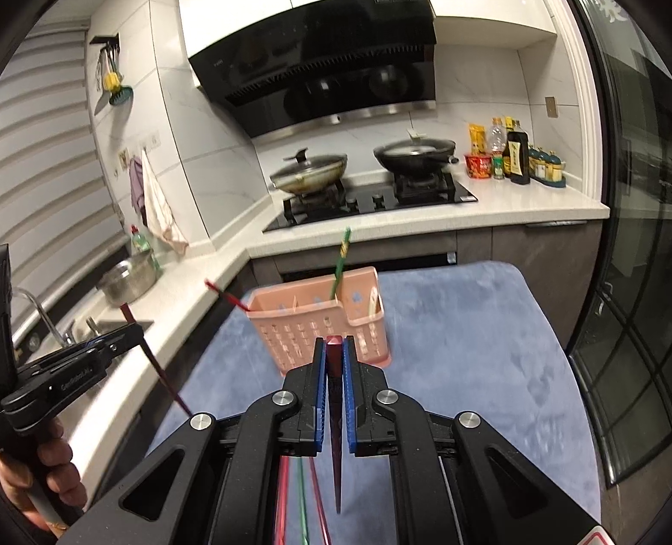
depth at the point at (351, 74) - 854 millimeters
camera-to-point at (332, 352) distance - 110 millimeters
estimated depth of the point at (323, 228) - 820 millimeters
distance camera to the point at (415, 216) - 747 millimeters
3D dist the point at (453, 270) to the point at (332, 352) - 526 millimeters
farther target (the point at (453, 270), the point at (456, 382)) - the point at (453, 270)
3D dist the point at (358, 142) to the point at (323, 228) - 610 millimeters
